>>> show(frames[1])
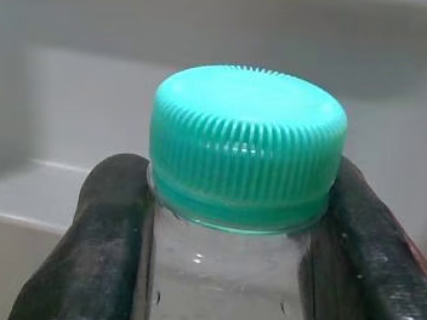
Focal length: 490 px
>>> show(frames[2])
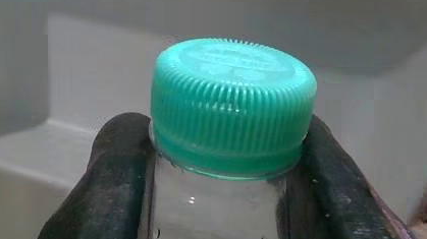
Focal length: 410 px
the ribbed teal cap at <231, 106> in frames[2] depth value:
6.7 centimetres
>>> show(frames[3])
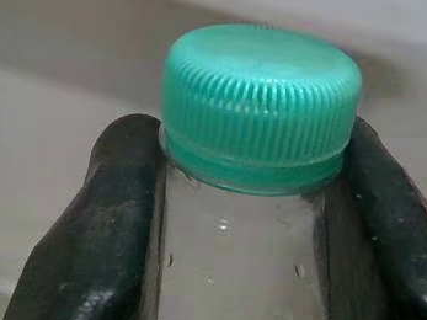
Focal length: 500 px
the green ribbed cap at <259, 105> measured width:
3.0 centimetres
